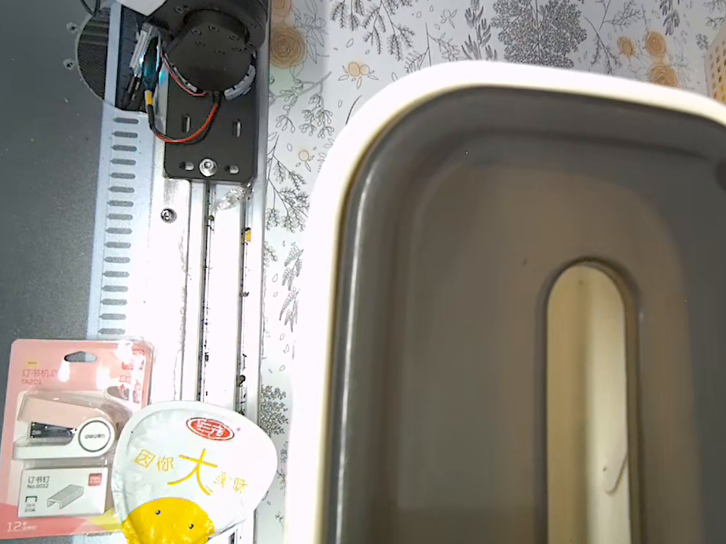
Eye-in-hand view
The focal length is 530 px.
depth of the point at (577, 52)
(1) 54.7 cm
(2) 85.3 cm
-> 1
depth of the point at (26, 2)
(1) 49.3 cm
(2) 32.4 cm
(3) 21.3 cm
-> 1
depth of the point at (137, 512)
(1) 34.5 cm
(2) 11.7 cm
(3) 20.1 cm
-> 1
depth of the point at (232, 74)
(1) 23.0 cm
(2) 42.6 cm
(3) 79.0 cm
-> 2
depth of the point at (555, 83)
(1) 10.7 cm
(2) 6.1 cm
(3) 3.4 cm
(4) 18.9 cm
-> 1
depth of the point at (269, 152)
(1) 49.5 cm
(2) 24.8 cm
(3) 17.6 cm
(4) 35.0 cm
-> 1
